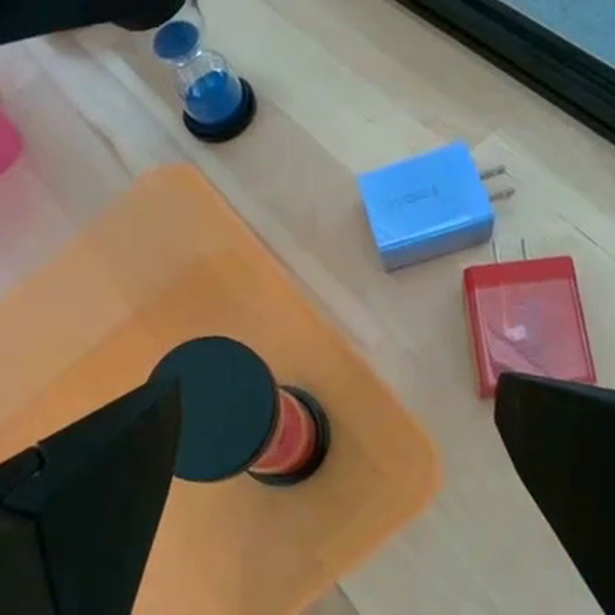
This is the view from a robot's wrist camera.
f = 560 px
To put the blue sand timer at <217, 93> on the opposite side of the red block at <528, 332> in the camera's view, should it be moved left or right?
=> right
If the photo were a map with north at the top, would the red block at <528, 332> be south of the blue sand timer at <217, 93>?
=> yes
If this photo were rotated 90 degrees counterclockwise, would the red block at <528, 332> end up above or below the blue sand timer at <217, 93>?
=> above
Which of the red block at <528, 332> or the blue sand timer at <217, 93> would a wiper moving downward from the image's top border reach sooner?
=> the blue sand timer
